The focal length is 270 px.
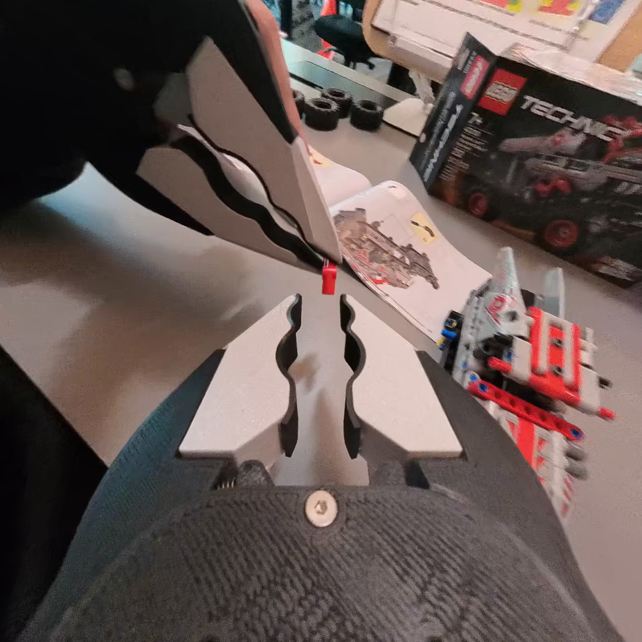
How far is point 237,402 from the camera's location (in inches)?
2.94

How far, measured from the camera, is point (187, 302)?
0.223 m

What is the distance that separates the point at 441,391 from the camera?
0.079 m

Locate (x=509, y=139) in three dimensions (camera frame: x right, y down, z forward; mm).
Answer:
(200, -192, 285)

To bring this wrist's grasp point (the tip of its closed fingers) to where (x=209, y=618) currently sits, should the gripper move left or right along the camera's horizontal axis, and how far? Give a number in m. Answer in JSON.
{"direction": "left", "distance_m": 0.016}

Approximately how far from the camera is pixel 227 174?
14.1 cm

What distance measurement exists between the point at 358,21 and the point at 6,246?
258.8 cm

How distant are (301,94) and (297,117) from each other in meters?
0.376

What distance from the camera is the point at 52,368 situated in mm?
180

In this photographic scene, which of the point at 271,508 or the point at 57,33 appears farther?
the point at 57,33

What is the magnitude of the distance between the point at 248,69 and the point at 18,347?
8.96 inches

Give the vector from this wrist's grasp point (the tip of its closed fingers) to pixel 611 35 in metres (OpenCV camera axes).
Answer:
(0.314, -0.295, 0.139)

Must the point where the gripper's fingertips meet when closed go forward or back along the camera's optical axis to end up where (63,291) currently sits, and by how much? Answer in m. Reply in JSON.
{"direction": "forward", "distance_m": 0.058}

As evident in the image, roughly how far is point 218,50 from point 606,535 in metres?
0.329

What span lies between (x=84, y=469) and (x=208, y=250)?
0.609ft

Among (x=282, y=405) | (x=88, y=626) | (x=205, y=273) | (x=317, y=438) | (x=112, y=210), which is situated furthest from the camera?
(x=112, y=210)

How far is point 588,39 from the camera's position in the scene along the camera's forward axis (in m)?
0.299

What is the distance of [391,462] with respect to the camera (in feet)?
0.197

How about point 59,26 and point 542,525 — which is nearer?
point 542,525

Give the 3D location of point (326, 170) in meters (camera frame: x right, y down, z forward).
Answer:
(0.007, -0.197, 0.354)

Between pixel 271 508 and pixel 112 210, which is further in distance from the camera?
pixel 112 210

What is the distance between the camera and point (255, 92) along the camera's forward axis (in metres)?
0.100

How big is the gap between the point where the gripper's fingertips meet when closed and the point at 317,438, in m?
0.098

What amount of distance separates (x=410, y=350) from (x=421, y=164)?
1.273ft

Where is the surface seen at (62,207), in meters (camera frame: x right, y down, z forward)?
(-0.248, -0.109, 0.259)

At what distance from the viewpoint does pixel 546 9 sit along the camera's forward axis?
0.308 meters

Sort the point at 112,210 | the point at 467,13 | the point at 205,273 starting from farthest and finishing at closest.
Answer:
the point at 467,13 > the point at 112,210 > the point at 205,273
